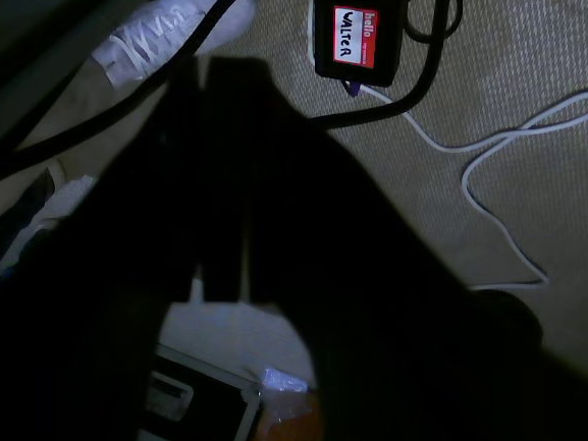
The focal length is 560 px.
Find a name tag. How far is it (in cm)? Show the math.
Position in the image: (355, 36)
Edge pixels: (350, 64), (357, 8)
Size in the image = √((357 - 350)² + (64 - 8)²) = 56 px
Real size ≈ 6.5 cm
Depth = focal length × real size / size in the image = 560 × 6.5 / 56 = 65.0 cm
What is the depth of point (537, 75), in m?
0.693
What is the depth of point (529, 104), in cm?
72.3
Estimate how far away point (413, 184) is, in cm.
88.9
